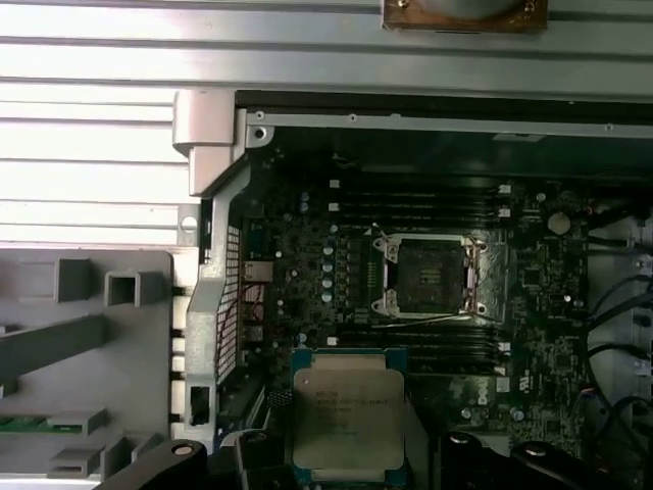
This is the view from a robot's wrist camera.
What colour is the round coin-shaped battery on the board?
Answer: The round battery is silvery grey.
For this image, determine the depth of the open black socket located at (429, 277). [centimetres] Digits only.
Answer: 36.0
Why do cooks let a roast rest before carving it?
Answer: So it keeps more of its juices.
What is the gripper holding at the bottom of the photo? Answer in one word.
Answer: CPU
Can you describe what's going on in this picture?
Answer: A gripper is holding a processor above the inside of an open computer case. A dark motherboard with a socket and memory slots sits in the case, with cables along the right side. A grey plastic panel and ridged silvery metal surfaces are around it.
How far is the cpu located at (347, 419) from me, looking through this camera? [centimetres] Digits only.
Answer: 15.3
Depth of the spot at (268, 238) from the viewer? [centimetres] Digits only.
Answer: 36.2
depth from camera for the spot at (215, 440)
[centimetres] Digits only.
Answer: 21.5
